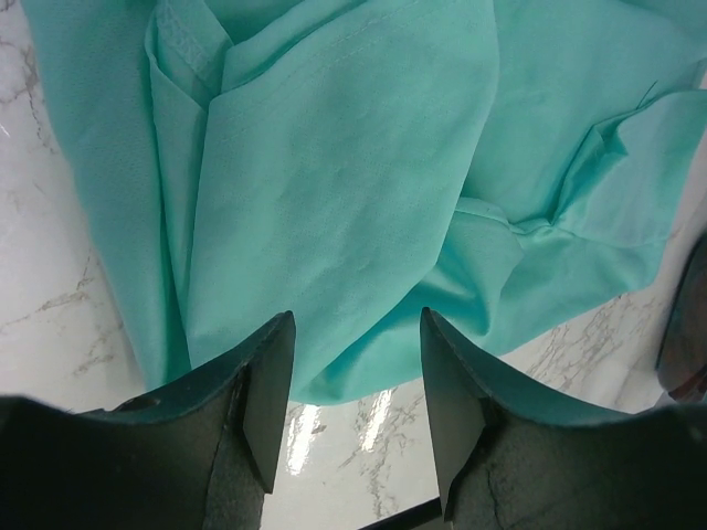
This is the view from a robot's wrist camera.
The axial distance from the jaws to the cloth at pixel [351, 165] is 2.7 inches.
